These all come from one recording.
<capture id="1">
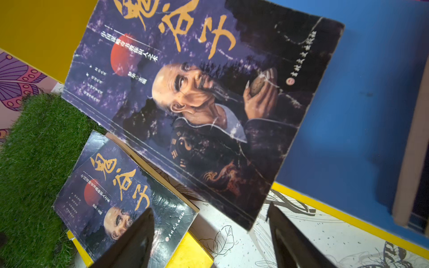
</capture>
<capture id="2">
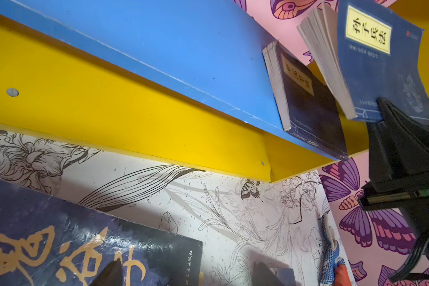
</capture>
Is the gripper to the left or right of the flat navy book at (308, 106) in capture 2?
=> left
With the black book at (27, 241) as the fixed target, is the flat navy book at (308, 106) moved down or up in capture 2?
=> down
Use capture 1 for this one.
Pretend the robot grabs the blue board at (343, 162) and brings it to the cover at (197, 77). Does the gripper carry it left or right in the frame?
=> left
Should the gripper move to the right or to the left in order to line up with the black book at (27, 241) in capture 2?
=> left
